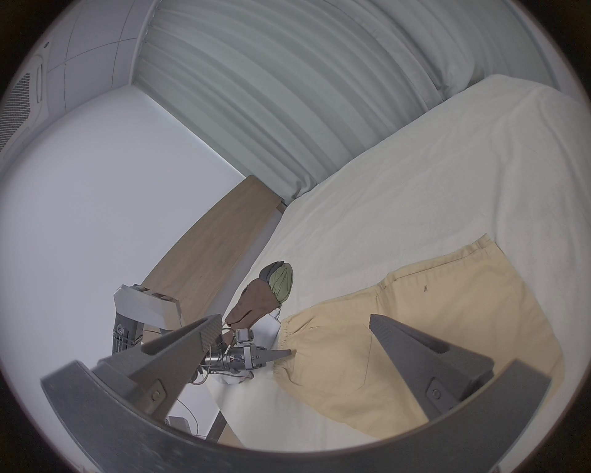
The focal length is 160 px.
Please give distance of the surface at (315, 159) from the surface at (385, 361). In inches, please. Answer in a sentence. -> From the surface at (315, 159) to the surface at (385, 361) it is 50.4 in.
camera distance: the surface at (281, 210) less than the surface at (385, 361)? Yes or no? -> No.
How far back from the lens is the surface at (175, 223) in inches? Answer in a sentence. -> The camera depth at the surface at (175, 223) is 36.7 in.
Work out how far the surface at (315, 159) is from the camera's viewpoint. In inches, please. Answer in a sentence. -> From where the picture was taken, the surface at (315, 159) is about 46.5 in away.
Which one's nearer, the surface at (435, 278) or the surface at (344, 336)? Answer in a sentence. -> Looking at the surface at (435, 278) and the surface at (344, 336), what sits nearer the lens is the surface at (435, 278).
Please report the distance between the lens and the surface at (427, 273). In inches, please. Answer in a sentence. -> As far as I can tell, the surface at (427, 273) is 7.8 in from the camera.
